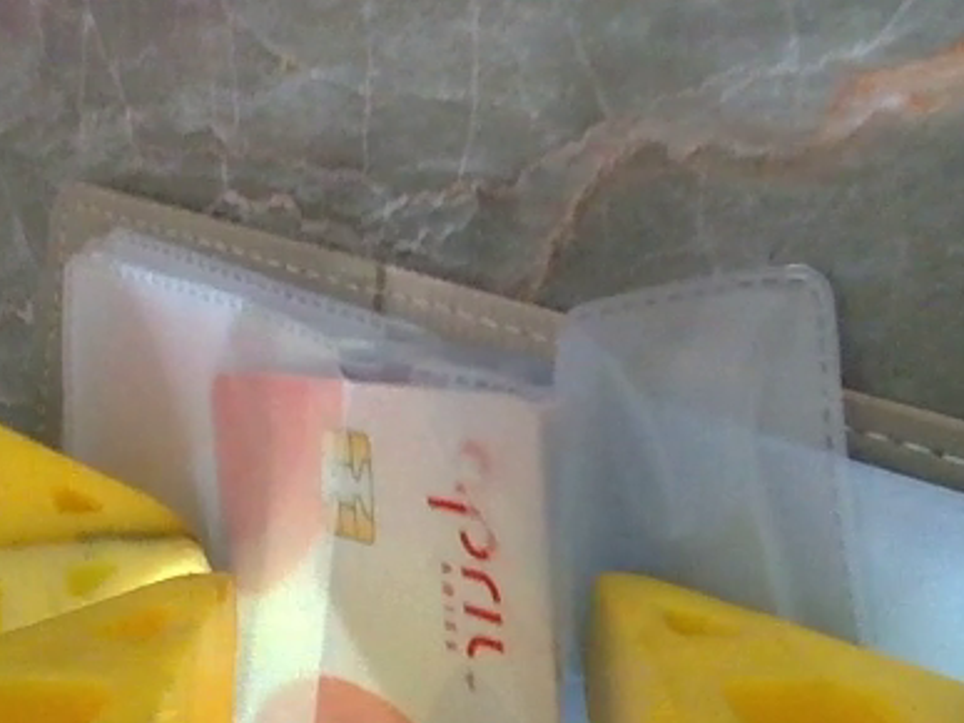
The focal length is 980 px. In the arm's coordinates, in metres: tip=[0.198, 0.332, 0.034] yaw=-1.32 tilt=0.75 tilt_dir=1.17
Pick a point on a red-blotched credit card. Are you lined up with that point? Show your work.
Red-blotched credit card: pixel (402, 499)
Going straight down, the gripper lands at: (420, 617)
Gap right in the picture ≈ -0.002 m
Gap up in the picture ≈ 0.012 m
Picture right, in the arm's axes = (cos(yaw), sin(yaw)) = (cos(-1.32), sin(-1.32)) = (0.248, -0.969)
Picture up, in the arm's axes = (-sin(yaw), cos(yaw)) = (0.969, 0.248)
Move = gap right * picture right + gap up * picture up = -0.002 * (0.248, -0.969) + 0.012 * (0.969, 0.248) = (0.011, 0.005) m
New position = tip + move = (0.198, 0.332) + (0.011, 0.005) = (0.209, 0.337) m
Distance to move = sqrt(0.011^2 + 0.005^2) = 0.012 m
Lined up (within 0.02 m)? 0.012 < 0.02, so yes
